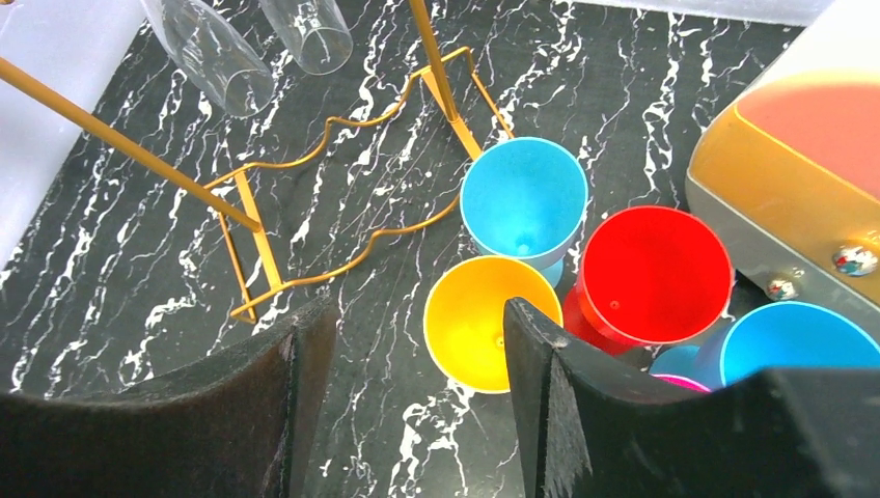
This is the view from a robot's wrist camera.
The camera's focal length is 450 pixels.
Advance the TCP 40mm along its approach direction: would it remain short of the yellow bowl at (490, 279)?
Yes

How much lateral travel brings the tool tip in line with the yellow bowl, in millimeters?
Right 42mm

